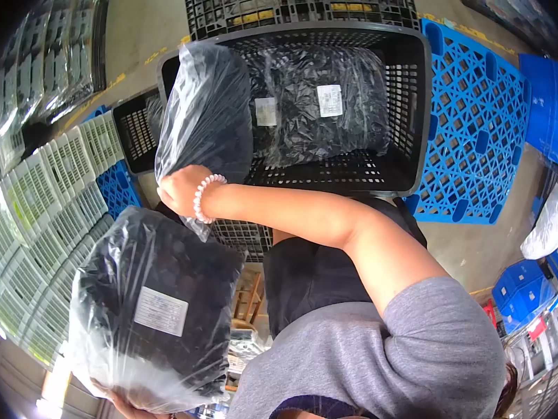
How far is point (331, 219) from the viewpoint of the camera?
0.267 metres

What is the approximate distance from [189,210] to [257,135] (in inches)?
14.79

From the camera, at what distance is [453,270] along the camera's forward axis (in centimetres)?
156.3

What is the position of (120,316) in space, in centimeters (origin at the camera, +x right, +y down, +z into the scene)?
(-23.5, 15.2, 22.3)

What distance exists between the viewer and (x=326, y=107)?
1.521ft

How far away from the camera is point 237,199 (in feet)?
0.917

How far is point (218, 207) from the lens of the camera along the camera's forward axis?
28.0 cm

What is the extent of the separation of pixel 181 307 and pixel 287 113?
47.6 centimetres

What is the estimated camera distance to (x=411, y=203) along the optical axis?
1.138 meters

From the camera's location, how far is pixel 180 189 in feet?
0.883

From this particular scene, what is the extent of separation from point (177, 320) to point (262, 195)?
234mm

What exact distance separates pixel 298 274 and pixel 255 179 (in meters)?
0.255

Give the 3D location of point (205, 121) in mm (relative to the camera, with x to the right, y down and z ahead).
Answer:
(-125, -149, 328)

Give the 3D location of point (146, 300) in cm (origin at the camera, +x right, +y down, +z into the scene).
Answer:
(-20.3, 13.5, 26.0)

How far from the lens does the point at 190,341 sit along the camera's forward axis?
0.278 meters

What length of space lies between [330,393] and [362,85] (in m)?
0.590

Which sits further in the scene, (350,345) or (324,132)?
(324,132)

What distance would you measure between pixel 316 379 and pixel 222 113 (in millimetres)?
421

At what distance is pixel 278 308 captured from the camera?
455 mm

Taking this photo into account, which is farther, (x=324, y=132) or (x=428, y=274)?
(x=324, y=132)
